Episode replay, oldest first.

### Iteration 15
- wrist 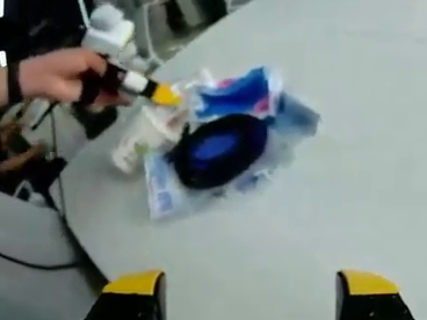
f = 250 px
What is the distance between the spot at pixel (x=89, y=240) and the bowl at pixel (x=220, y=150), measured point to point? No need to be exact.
222 mm

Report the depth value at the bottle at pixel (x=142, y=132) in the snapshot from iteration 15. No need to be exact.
313 mm


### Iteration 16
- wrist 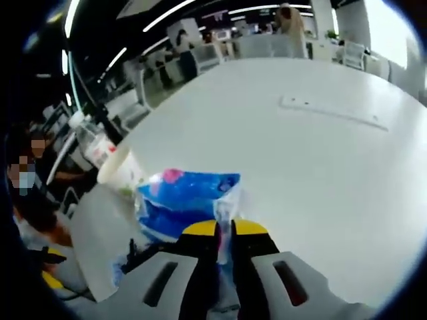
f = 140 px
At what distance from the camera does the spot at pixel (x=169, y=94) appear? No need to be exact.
2921 mm

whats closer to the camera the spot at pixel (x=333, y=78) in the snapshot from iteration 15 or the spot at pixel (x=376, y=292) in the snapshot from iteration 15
the spot at pixel (x=376, y=292) in the snapshot from iteration 15

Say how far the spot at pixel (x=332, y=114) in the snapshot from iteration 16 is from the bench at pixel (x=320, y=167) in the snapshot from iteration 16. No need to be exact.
147 mm


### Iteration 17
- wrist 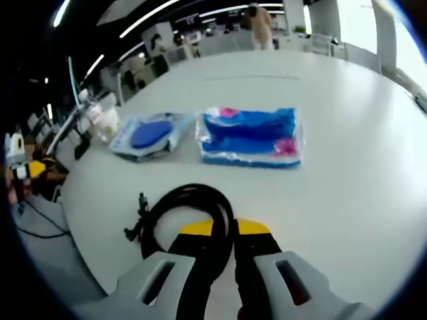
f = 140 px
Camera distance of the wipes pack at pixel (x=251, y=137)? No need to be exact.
179 mm

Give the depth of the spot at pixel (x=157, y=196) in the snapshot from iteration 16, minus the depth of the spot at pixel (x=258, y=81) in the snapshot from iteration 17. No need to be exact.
-150 mm

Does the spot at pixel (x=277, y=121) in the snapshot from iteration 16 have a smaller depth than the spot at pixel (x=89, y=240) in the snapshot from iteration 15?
yes


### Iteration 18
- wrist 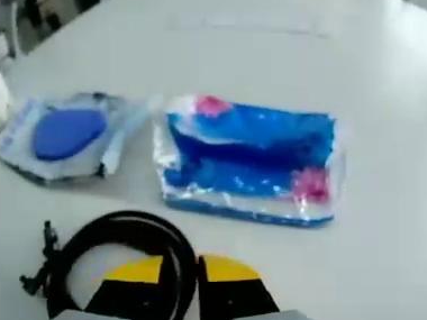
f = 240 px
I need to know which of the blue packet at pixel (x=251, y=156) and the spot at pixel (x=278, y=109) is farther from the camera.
the spot at pixel (x=278, y=109)

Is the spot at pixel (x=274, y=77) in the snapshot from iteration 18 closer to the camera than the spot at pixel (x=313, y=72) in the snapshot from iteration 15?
yes

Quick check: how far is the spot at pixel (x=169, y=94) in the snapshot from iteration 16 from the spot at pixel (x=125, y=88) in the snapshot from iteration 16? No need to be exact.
1776 mm

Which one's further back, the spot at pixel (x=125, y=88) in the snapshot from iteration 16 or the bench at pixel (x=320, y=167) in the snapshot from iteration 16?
the spot at pixel (x=125, y=88) in the snapshot from iteration 16

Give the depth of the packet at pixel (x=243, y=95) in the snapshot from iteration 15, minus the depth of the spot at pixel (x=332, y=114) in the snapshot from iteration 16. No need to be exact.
108 mm

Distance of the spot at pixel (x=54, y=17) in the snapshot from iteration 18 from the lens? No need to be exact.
2771 mm

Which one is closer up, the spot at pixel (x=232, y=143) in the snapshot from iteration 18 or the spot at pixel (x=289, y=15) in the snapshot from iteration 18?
the spot at pixel (x=232, y=143) in the snapshot from iteration 18

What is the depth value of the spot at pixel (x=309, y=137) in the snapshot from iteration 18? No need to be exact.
153 mm

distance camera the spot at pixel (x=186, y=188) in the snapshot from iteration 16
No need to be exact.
174 mm

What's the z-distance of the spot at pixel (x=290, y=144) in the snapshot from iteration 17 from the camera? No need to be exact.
161 mm

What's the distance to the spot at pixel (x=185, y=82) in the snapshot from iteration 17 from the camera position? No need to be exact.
456 mm

